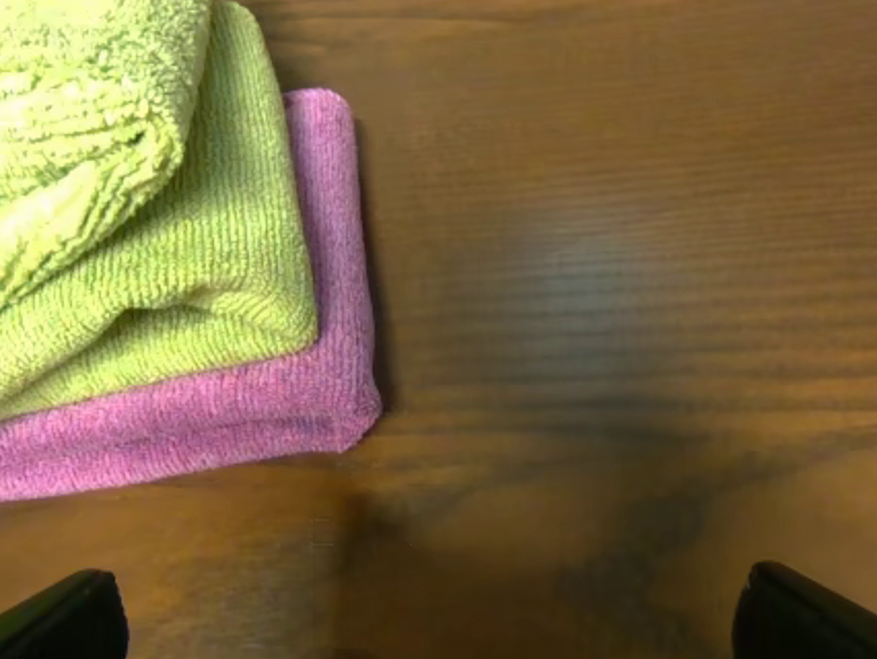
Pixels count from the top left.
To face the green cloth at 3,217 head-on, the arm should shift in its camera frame up.
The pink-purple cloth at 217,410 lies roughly 9.2 cm from the fingertips.
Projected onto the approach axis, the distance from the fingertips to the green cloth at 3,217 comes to 6.2 cm.
